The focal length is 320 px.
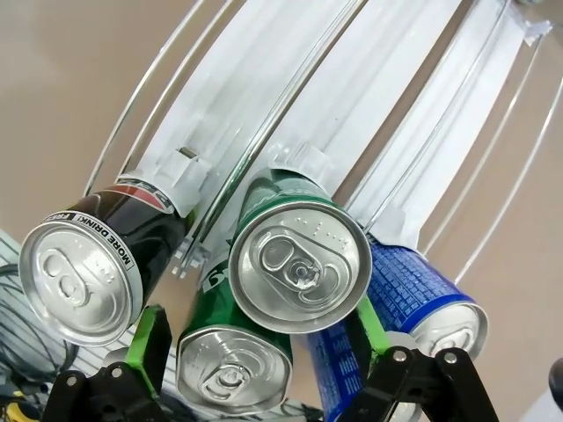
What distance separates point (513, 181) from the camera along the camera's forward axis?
259mm

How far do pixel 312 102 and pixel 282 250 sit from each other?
150 millimetres

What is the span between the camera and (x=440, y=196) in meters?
0.25

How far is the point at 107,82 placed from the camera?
21.3cm

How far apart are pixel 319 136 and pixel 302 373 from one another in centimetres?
22.5

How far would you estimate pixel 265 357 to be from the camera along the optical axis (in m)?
0.12

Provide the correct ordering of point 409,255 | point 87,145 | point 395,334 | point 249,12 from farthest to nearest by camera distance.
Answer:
point 87,145, point 249,12, point 409,255, point 395,334

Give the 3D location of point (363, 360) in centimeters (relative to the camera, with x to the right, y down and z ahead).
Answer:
(3.0, 5.2, 10.7)

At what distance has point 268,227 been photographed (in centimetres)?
10.7

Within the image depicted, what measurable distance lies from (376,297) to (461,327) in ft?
0.16

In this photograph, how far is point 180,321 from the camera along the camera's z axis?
0.27 metres

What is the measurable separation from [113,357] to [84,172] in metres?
0.18

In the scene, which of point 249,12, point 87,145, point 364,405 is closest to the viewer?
point 364,405

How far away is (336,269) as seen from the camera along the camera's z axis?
0.11 m

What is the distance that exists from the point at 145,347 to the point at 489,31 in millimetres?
344

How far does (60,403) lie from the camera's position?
0.220 ft

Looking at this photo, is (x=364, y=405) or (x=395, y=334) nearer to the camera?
(x=364, y=405)

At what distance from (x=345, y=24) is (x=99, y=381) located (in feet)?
0.85

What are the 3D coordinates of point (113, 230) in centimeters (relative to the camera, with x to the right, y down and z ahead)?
(-6.1, 0.4, 10.6)

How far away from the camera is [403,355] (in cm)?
9.3

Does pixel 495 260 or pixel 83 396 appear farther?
pixel 495 260

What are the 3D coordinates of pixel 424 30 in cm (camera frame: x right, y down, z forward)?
(11.6, -15.4, 21.2)

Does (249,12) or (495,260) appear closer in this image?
(249,12)
